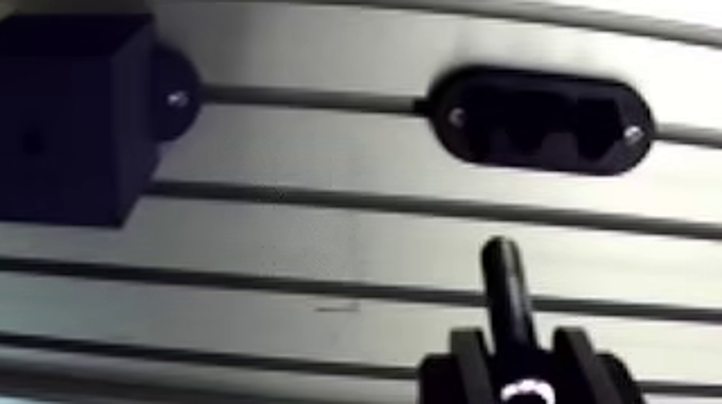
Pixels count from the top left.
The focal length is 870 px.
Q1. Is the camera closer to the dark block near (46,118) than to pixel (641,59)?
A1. yes

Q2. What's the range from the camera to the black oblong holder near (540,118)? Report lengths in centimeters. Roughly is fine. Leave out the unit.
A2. 37

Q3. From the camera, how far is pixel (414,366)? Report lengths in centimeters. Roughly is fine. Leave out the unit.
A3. 46

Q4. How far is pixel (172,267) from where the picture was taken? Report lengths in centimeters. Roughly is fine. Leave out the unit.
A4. 44

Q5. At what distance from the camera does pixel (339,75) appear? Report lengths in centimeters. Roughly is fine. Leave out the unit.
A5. 39

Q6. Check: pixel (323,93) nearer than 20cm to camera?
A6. no

